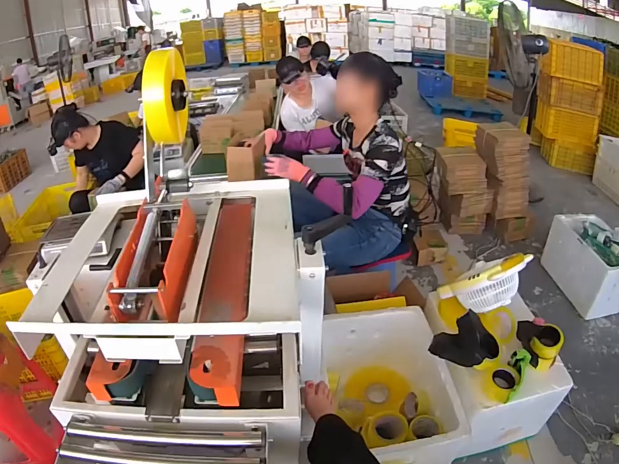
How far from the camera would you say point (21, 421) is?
0.809 meters

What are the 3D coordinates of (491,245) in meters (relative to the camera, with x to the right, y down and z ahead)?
(1.173, 0.065, 2.311)

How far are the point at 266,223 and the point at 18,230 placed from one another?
1895 millimetres

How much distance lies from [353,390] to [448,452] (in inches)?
16.89

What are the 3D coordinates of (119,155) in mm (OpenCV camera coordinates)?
(-1171, -500, 2200)

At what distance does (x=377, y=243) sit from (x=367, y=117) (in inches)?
20.36

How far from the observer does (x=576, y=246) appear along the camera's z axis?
1745mm

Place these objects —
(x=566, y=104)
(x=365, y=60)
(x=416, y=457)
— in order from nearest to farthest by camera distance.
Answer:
(x=416, y=457)
(x=365, y=60)
(x=566, y=104)

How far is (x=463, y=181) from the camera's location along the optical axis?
2070 millimetres

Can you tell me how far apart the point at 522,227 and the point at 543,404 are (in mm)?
1646

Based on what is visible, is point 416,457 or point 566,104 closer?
point 416,457

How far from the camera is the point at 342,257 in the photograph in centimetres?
154.8

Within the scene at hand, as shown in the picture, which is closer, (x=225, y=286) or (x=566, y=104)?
(x=225, y=286)

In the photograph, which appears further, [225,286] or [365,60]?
[365,60]

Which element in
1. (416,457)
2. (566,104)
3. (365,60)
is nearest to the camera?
(416,457)

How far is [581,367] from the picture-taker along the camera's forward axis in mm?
1434

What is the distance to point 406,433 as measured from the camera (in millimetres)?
978

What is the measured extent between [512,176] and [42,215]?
2872 mm

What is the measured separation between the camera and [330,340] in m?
1.287

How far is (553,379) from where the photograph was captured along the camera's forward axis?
0.967m

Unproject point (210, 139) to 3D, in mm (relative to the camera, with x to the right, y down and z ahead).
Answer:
(-604, -586, 2345)

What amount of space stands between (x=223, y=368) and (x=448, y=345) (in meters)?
0.700

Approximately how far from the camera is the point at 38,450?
82.8 centimetres
